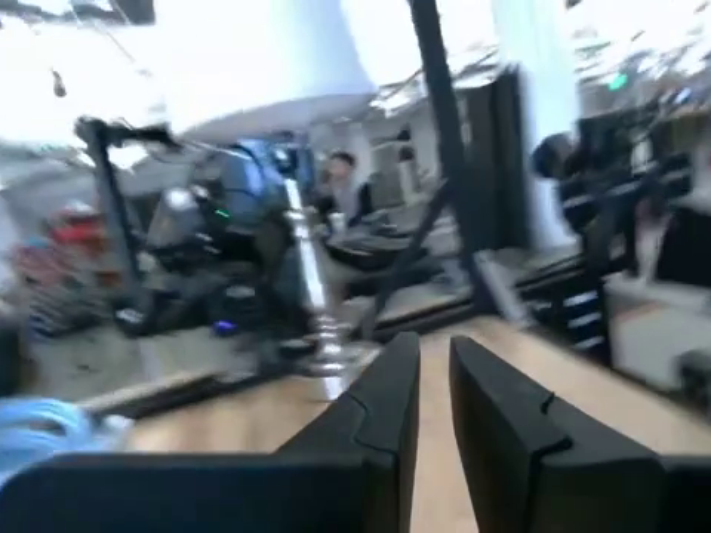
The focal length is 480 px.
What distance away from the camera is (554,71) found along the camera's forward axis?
7.873 ft

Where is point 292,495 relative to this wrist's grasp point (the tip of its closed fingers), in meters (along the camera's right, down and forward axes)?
(-0.023, -0.003, -0.072)

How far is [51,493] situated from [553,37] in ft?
9.234

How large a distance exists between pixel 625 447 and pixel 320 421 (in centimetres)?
4.0

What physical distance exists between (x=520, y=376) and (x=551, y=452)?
0.025m

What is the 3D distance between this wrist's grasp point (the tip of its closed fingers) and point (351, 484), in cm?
7.5

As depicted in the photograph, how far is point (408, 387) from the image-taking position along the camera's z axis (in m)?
0.078

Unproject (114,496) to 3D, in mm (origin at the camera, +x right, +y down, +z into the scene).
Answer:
(-18, 17, 37)

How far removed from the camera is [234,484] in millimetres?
36

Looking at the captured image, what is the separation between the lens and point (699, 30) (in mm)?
2600

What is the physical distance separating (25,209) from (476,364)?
9.734 ft

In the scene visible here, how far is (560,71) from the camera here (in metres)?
2.400

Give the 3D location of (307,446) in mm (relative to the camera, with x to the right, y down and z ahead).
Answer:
(-6, 23, 61)

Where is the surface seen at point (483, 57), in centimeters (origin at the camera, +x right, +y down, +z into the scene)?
(65.7, -107.2, 241.4)

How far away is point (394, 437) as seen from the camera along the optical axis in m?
0.063

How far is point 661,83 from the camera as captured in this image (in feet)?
8.808

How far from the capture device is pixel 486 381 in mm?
79

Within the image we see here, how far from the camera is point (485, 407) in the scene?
0.248ft
